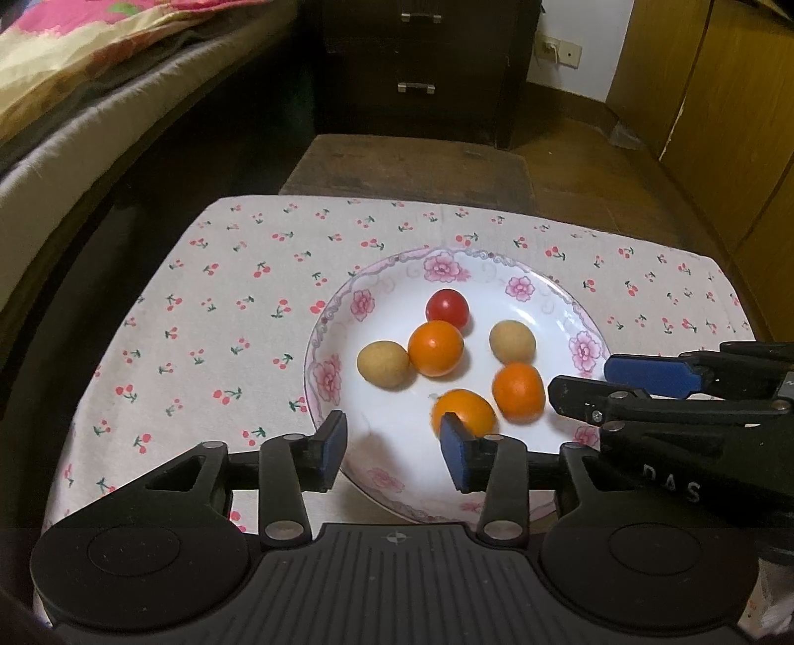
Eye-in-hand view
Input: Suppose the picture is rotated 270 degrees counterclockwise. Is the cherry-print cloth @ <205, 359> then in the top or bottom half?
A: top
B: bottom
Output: A
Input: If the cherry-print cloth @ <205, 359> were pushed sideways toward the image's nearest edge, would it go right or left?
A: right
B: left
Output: B
